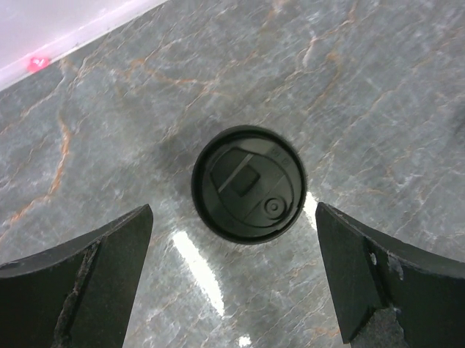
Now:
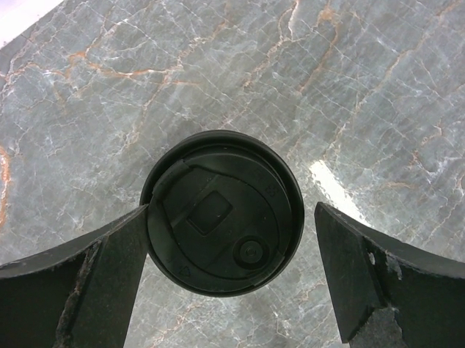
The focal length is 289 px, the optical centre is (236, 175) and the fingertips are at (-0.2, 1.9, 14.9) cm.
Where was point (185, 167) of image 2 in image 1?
[228, 148]
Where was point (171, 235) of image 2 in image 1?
[218, 198]
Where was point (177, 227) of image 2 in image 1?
[222, 192]
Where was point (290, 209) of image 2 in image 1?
[300, 180]
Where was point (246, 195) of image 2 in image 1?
[270, 168]
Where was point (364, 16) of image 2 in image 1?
[359, 61]
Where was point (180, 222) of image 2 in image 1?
[224, 188]
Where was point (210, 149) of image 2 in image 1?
[245, 137]
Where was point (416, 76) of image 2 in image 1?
[393, 110]
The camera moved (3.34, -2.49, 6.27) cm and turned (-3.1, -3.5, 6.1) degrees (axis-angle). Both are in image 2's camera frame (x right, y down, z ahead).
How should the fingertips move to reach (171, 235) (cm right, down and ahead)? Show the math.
Same point in image 1: (218, 198)
Lens distortion: small
Without the rotation = (218, 198) rotated by (3.1, 3.5, -6.1) degrees = (237, 183)
Disparity in x = 237 - 171 = 66 px
Pixels from centre = 237 - 236 = 1 px
Depth = (focal length * move right - pixels from centre * move ahead) / disparity = (289 * 3.34 - 1 * 6.27) / 66 = (965.26 - 6.27) / 66 = 958.99 / 66 = 14.5 cm
Right of the camera = (x - centre x) * depth / focal length = (171 - 236) * 14.5 / 289 = -3.3 cm
Down from the camera = (y - centre y) * depth / focal length = (235 - 175) * 14.5 / 289 = 3.0 cm
From the fingertips = (right, down, depth) - fingertips = (-3.3, 3.0, 14.5) - (-0.2, 1.9, 14.9) = (-3.1, 1.1, -0.4) cm
Between the fingers? maybe
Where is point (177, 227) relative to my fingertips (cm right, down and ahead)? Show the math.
Same point in image 1: (222, 192)
Lens distortion: small
Without the rotation = (222, 192) rotated by (3.1, 3.5, -6.1) degrees = (241, 177)
Disparity in x = 241 - 177 = 64 px
Pixels from centre = 241 - 236 = 5 px
Depth = (focal length * move right - pixels from centre * move ahead) / disparity = (289 * 3.34 - 5 * 6.27) / 64 = (965.26 - 31.35) / 64 = 933.91 / 64 = 14.6 cm
Right of the camera = (x - centre x) * depth / focal length = (177 - 236) * 14.6 / 289 = -3.0 cm
Down from the camera = (y - centre y) * depth / focal length = (227 - 175) * 14.6 / 289 = 2.6 cm
From the fingertips = (right, down, depth) - fingertips = (-3.0, 2.6, 14.6) - (-0.2, 1.9, 14.9) = (-2.8, 0.7, -0.3) cm
Between the fingers? maybe
